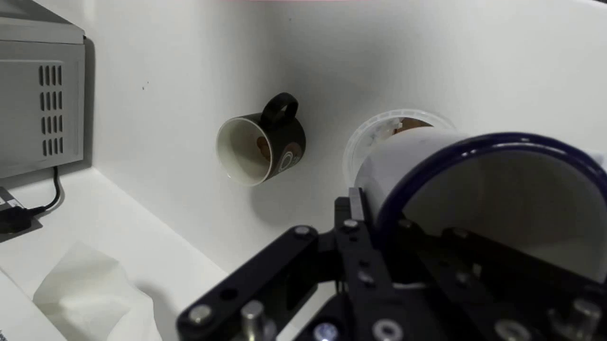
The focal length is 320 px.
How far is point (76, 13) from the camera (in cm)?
63.4
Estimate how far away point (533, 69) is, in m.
0.318
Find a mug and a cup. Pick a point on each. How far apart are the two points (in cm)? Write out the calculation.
Mug: at (462, 178), depth: about 19.5 cm
Cup: at (260, 146), depth: about 49.2 cm
Offset across the image: about 16.3 cm
Depth offset = 49.2 - 19.5 = 29.7 cm
Total distance = sqrt(offset across the image^2 + depth offset^2) = sqrt(16.3^2 + 29.7^2) = 33.9 cm
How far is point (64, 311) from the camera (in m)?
0.406
